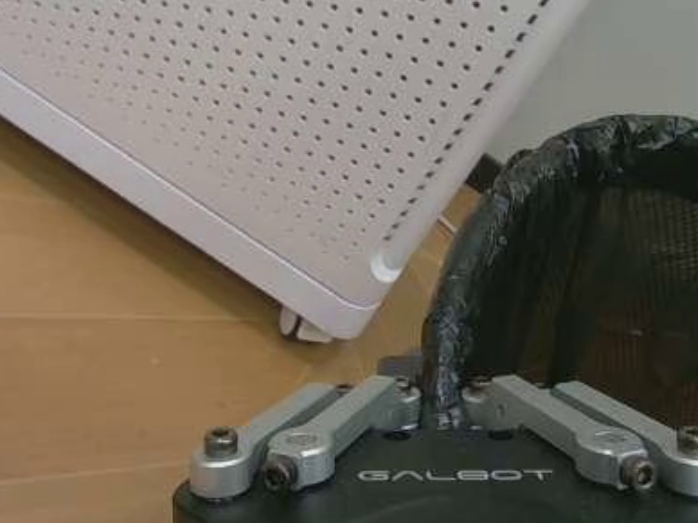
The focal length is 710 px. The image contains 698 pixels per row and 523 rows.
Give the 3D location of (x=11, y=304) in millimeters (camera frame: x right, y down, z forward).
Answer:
(-265, 33, 580)

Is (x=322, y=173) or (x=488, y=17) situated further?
(x=322, y=173)

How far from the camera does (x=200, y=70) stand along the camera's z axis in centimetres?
56.3

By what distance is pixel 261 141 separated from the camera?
0.572 meters

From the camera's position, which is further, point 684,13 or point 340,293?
point 684,13

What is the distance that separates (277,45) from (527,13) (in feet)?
0.616

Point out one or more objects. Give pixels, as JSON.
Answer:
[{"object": "bin", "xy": [682, 286]}]

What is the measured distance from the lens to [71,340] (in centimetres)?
58.3

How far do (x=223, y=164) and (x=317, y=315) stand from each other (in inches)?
6.14

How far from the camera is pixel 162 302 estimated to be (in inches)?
25.75

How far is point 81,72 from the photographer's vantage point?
0.608 metres

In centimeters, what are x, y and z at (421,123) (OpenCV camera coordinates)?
(5.4, -10.2, 51.5)

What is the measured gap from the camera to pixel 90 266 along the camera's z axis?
64.4 centimetres

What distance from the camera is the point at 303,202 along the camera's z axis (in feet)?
1.921

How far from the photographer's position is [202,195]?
2.037 ft

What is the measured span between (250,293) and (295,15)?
0.301 meters

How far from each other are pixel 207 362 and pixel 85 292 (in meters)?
0.120

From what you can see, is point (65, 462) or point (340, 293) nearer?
point (65, 462)
